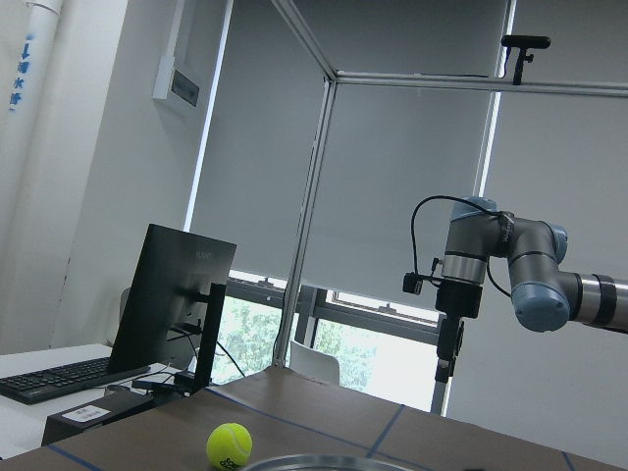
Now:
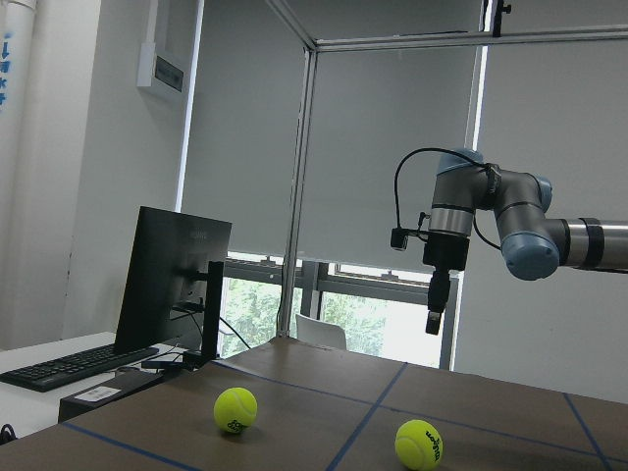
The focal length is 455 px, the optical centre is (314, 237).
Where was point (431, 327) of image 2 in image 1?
[441, 375]
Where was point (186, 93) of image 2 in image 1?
[204, 111]
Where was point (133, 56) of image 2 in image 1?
[153, 69]
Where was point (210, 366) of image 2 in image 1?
[203, 393]
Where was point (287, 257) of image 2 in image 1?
[289, 285]
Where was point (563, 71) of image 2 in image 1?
[576, 121]
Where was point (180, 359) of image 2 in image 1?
[171, 381]
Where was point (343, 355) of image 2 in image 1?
[340, 392]
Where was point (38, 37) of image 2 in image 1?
[61, 42]
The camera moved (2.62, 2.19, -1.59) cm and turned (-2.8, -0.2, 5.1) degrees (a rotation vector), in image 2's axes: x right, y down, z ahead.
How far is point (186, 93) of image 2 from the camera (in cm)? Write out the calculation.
In image 1: (204, 111)
Lens distortion: small
Without the rotation = (204, 111) rotated by (2.8, 0.2, -5.1) degrees = (192, 97)
Parallax in x = 192 - 186 = 6 px, too small to triangulate
Depth by eye: about 288.4 cm
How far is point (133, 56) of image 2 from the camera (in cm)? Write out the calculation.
In image 1: (153, 69)
Lens distortion: small
Without the rotation = (153, 69) rotated by (2.8, 0.2, -5.1) degrees = (136, 59)
Parallax in x = 136 - 133 = 3 px, too small to triangulate
Depth by eye: about 241.3 cm
